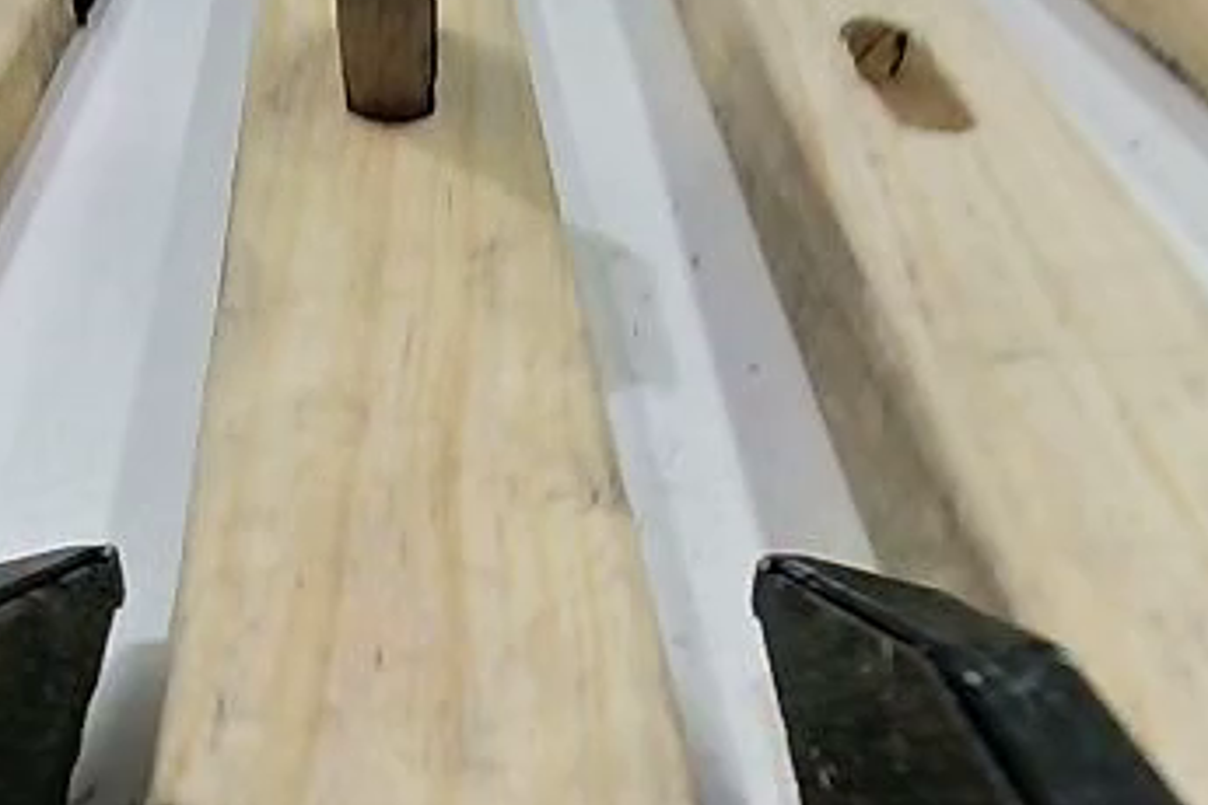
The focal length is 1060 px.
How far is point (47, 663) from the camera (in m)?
0.085
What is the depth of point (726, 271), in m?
0.151
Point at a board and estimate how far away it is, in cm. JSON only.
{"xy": [1073, 456], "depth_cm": 10.1}
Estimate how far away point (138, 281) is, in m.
0.142
